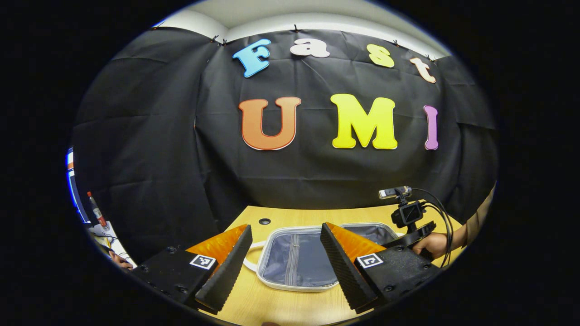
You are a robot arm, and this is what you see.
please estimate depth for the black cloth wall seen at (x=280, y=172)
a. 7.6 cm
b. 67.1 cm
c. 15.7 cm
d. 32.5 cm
b
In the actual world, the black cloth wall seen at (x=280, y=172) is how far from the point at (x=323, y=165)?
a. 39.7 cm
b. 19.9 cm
b
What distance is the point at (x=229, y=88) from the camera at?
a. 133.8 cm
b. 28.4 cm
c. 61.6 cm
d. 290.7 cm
c
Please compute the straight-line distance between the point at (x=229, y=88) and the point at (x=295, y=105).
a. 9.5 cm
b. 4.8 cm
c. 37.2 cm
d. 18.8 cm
c
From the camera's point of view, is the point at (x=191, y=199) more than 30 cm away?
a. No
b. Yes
b
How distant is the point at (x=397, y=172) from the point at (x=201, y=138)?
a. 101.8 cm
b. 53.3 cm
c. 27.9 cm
a
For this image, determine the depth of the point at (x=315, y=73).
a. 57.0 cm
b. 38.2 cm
a
